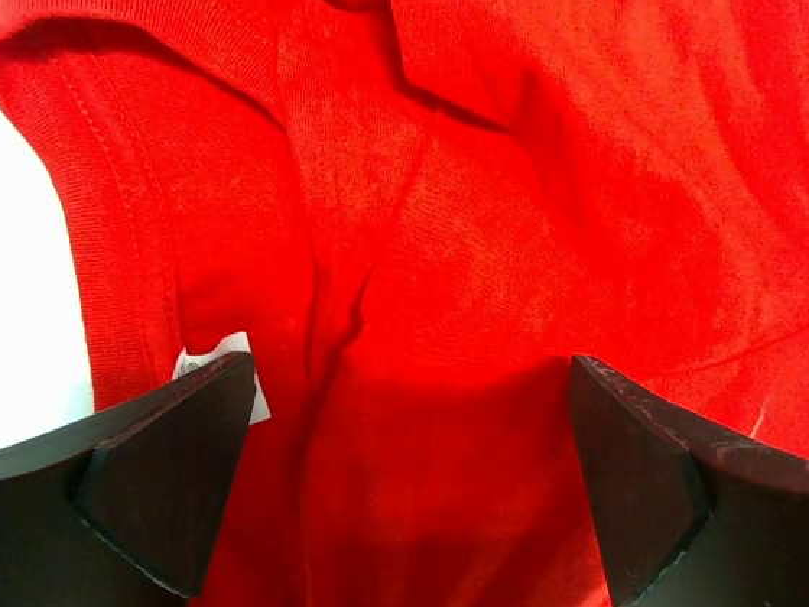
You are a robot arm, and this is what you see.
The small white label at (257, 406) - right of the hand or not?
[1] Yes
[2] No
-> 2
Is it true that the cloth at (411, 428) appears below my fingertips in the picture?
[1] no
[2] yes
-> 2
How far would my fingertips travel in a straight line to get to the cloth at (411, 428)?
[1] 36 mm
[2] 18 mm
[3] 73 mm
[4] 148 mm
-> 2
